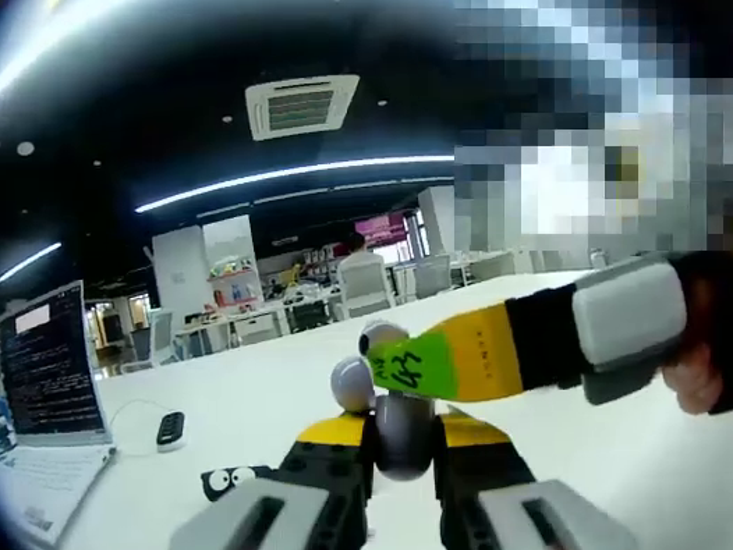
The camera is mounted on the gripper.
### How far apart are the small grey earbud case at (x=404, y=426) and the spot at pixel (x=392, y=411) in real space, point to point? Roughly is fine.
Estimated: 7 mm.

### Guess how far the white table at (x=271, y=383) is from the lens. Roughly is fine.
It's 535 mm away.

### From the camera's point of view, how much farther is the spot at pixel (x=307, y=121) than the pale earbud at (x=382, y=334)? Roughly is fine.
2455 mm behind.

